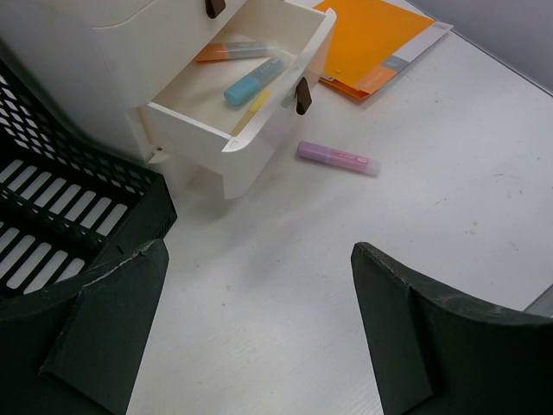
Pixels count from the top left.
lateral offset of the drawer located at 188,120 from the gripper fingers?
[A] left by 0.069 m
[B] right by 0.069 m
[A]
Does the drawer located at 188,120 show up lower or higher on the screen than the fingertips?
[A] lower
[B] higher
[B]
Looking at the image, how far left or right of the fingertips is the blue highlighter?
Right by 0.005 m
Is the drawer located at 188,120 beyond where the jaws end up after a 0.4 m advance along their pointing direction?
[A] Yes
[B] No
[B]
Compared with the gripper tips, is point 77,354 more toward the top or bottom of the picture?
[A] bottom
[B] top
[A]
